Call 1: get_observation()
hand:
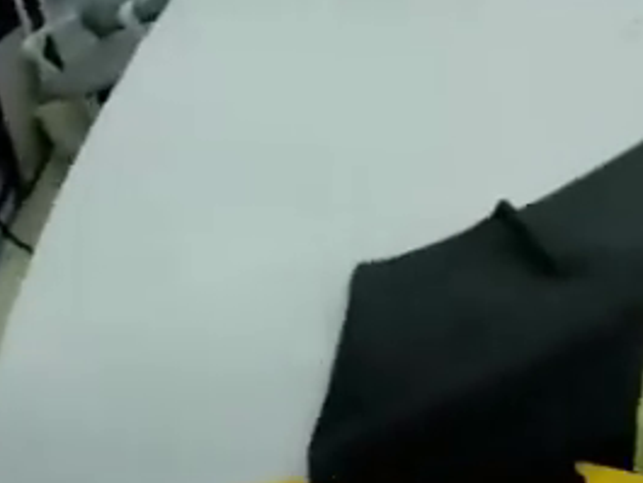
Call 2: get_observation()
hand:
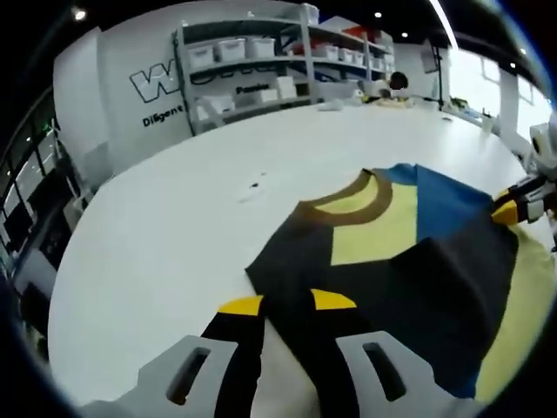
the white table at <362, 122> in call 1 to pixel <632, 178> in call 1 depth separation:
0.103 m
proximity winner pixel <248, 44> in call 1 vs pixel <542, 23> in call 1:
pixel <542, 23> in call 1
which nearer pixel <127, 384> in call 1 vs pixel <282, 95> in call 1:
pixel <127, 384> in call 1
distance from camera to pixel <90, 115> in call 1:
1.924 m
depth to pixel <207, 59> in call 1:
0.485 m
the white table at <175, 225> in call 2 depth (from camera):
0.214 m
